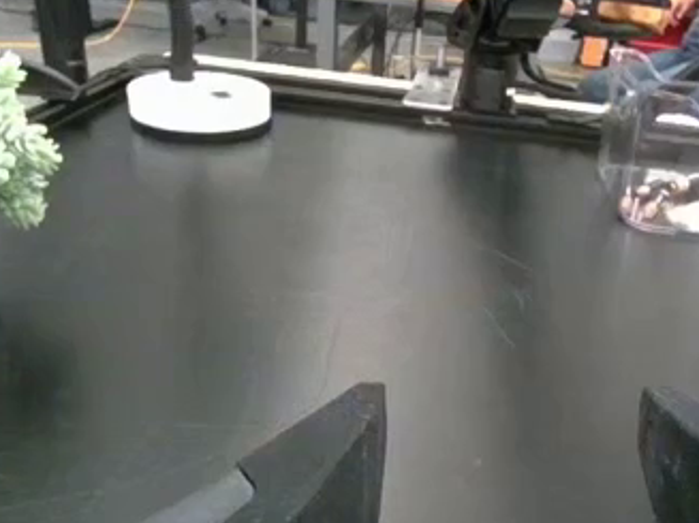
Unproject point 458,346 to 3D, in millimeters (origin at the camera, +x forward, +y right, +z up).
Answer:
(454, 73, -57)

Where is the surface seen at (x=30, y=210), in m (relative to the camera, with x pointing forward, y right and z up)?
(0.459, -0.192, 0.030)

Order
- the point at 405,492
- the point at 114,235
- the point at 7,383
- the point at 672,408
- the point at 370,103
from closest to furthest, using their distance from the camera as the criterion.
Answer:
1. the point at 672,408
2. the point at 405,492
3. the point at 7,383
4. the point at 114,235
5. the point at 370,103

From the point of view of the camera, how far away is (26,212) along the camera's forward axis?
45.8 centimetres

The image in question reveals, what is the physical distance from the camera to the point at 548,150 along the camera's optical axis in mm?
834

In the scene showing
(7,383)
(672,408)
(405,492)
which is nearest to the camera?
(672,408)

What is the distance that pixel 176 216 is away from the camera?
2.058 feet

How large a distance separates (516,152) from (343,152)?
207 millimetres

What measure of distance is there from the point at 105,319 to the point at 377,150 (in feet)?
1.371

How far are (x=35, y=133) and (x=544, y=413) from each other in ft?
1.089

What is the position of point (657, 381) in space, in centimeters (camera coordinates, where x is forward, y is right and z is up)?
(42.0, 19.9, -7.7)

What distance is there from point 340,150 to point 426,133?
133mm

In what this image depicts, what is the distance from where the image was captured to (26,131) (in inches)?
16.49

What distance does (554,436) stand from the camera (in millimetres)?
375

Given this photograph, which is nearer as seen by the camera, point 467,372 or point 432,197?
point 467,372

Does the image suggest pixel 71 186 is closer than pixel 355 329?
No

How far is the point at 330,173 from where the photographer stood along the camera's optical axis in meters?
0.733

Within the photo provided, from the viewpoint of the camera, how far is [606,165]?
0.698 m

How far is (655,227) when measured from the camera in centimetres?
62.9

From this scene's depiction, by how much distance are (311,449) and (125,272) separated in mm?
481

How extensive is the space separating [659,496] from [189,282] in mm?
459

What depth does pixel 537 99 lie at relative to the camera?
952 millimetres
